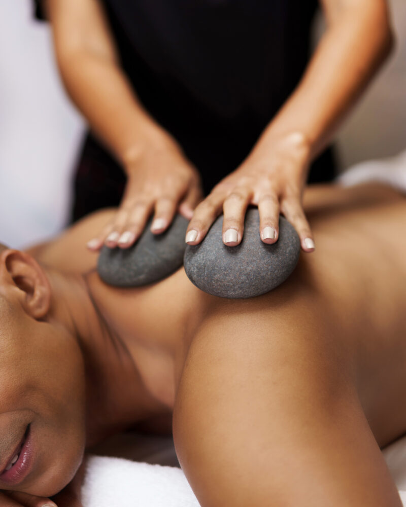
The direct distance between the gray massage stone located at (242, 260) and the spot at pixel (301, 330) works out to 2.8in.
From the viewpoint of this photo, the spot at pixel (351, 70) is 30.6in away.
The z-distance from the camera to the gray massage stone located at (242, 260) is 23.2in.
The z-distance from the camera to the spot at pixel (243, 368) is 22.4in.
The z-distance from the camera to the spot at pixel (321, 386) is 22.2in.
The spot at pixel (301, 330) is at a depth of 23.1in.
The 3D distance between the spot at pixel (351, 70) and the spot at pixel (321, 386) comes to 14.2in.
